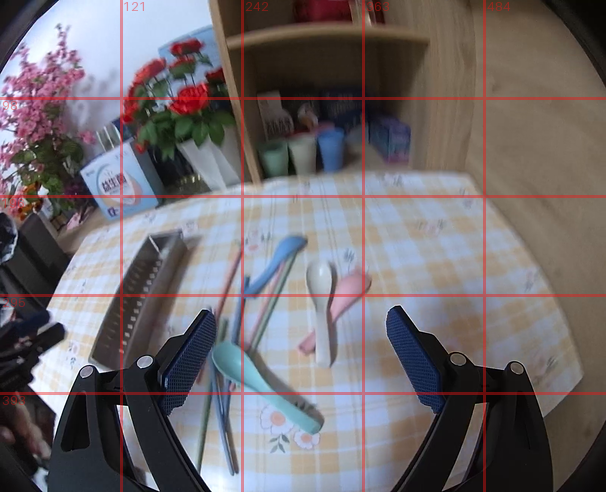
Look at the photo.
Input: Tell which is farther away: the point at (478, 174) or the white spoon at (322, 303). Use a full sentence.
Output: Of the point at (478, 174) and the white spoon at (322, 303), the one farther from the camera is the point at (478, 174).
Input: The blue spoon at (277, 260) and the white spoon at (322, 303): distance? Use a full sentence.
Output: From the blue spoon at (277, 260) to the white spoon at (322, 303) it is 4.1 inches.
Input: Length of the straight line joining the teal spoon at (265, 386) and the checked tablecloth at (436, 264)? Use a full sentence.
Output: From the teal spoon at (265, 386) to the checked tablecloth at (436, 264) it is 11.6 inches.
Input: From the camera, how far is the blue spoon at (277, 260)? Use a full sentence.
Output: Measured from the camera, the blue spoon at (277, 260) is 14.1 inches away.
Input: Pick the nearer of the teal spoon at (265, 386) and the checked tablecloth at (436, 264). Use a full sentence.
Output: Looking at the teal spoon at (265, 386) and the checked tablecloth at (436, 264), what sits nearer the lens is the teal spoon.
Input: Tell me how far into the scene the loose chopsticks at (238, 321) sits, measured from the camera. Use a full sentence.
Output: In this image, the depth of the loose chopsticks at (238, 321) is roughly 11.8 inches.
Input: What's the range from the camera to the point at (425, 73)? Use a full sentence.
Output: The distance between the lens and the point at (425, 73) is 13.8 inches.
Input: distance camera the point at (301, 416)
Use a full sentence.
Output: The image puts the point at (301, 416) at a depth of 7.6 inches.
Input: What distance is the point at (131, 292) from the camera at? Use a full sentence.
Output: In camera coordinates, the point at (131, 292) has a depth of 13.7 inches.
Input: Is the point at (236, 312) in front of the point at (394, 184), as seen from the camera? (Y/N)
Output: Y.
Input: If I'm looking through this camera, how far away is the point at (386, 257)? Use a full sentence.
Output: From the viewpoint of this photo, the point at (386, 257) is 13.5 inches away.
